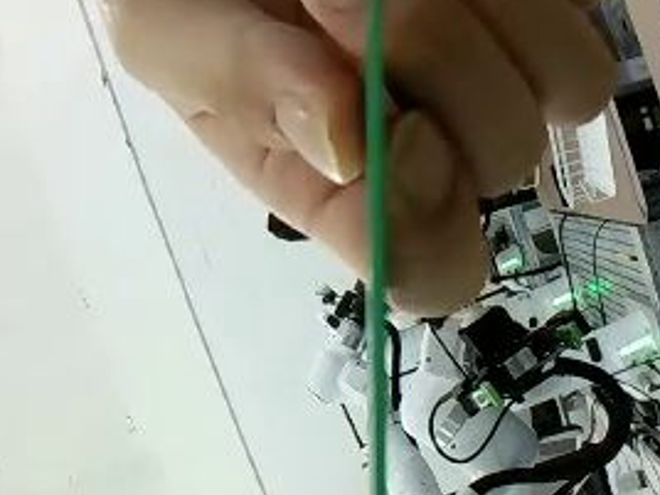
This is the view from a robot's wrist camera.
How far are the spot at (x=82, y=286) and the spot at (x=225, y=316) from each other? In meters, please. -> 0.84
Is the spot at (x=82, y=286) more distant from the camera than 8 metres? Yes or no? -> no
If you stretched a string from the spot at (x=126, y=392) straight to the spot at (x=45, y=370), how long would it be? In meters, please. -> 0.50
How far does the spot at (x=23, y=40) sit from the spot at (x=11, y=20)? In meters, please. -> 0.15
What's the depth to the spot at (x=23, y=40)? In meters, please. -> 4.84
